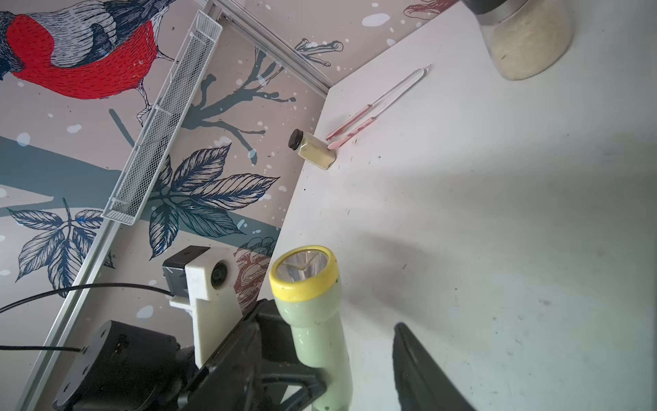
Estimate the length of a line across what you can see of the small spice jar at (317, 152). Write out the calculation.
Physical size ≈ 11.1 cm
Edge pixels: (291, 136), (333, 162)
Size in pixels = √((333 - 291)² + (162 - 136)²) = 49 px
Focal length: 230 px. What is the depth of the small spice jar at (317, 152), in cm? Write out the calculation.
Distance = focal length × physical size / size in pixels = 230 × 11.1 / 49 = 52.1 cm
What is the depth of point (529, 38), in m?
0.220
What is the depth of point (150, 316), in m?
0.567
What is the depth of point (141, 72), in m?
0.533
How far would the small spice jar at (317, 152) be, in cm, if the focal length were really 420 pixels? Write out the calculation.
Distance = focal length × physical size / size in pixels = 420 × 11.1 / 49 = 95.1 cm
